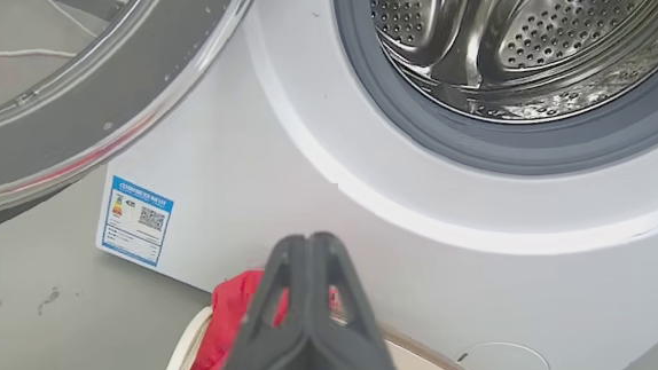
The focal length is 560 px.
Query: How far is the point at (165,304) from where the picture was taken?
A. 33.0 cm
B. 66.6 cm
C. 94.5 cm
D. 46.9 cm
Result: B
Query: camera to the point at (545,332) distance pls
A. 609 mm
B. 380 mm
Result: A
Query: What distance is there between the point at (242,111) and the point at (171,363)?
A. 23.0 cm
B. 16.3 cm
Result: A
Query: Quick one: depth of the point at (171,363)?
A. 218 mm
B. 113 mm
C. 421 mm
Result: C
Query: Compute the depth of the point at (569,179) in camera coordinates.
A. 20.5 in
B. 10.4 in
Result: A
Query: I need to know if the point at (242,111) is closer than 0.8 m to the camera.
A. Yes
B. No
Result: A
